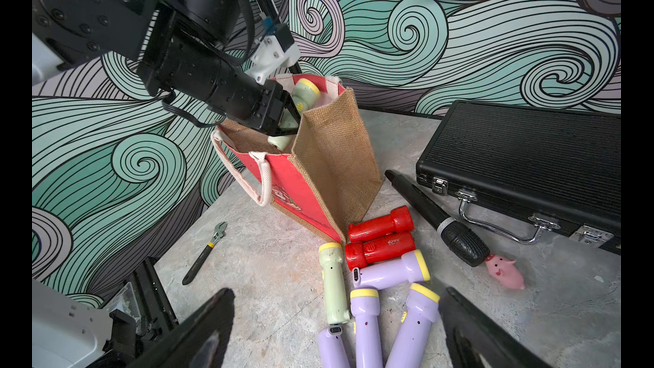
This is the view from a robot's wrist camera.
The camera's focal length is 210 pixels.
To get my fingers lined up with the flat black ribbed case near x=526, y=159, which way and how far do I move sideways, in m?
0.316 meters to the right
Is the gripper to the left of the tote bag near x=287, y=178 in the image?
no
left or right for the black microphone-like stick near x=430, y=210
right
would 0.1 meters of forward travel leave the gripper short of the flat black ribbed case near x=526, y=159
yes
